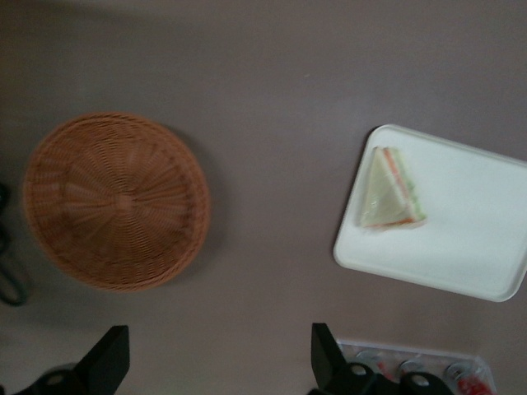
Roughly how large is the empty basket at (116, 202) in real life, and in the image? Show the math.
Real size ≈ 28.8 cm
Edge pixels: (50, 134), (184, 268)
Size in the image = sqrt((184 - 50)^2 + (268 - 134)^2) = 190 px
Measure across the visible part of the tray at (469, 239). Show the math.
Real size ≈ 26.9 cm
Edge pixels: (422, 285), (462, 145)
Size in the image = sqrt((462 - 422)^2 + (285 - 145)^2) = 146 px
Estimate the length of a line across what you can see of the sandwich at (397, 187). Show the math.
Real size ≈ 12.3 cm
Edge pixels: (391, 227), (402, 160)
Size in the image = sqrt((402 - 391)^2 + (227 - 160)^2) = 68 px
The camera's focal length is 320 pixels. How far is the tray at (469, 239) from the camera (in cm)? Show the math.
Distance from the camera = focal length * real size / size in the image = 320 * 26.9 / 146 = 59.0 cm
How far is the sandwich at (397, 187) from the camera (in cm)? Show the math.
Distance from the camera = focal length * real size / size in the image = 320 * 12.3 / 68 = 57.9 cm
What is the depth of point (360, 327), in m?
0.616
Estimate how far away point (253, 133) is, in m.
0.553
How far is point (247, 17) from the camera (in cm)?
52.2
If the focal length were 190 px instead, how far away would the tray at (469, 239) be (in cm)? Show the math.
Distance from the camera = focal length * real size / size in the image = 190 * 26.9 / 146 = 35.0 cm
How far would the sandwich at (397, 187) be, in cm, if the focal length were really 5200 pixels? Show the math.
Distance from the camera = focal length * real size / size in the image = 5200 * 12.3 / 68 = 940.6 cm
